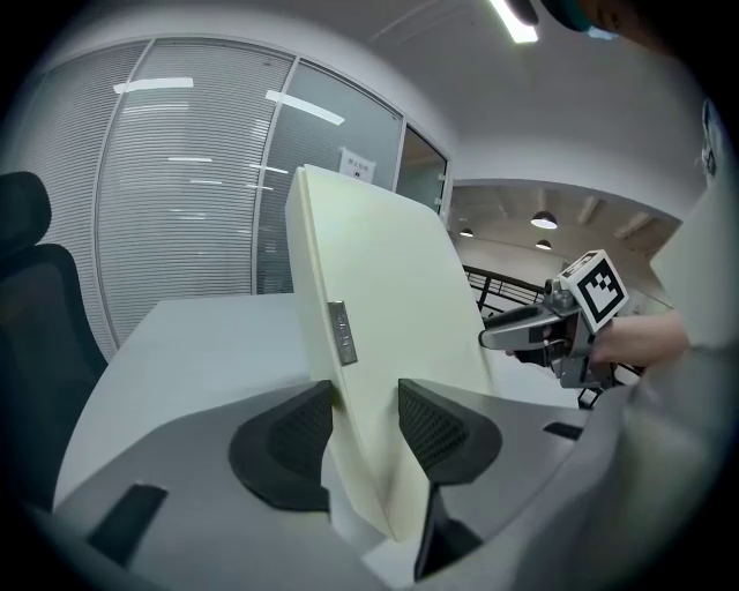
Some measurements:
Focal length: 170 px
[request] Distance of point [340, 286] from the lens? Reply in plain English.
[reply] Measured from the camera, point [340, 286] is 11.0 cm away.
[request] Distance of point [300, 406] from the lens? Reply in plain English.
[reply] Measured from the camera, point [300, 406] is 6.6 cm away.
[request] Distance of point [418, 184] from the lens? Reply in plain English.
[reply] Measured from the camera, point [418, 184] is 173.1 cm away.
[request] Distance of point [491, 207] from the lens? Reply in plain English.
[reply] Measured from the camera, point [491, 207] is 340.5 cm away.
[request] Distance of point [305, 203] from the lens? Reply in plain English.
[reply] Measured from the camera, point [305, 203] is 11.8 cm away.
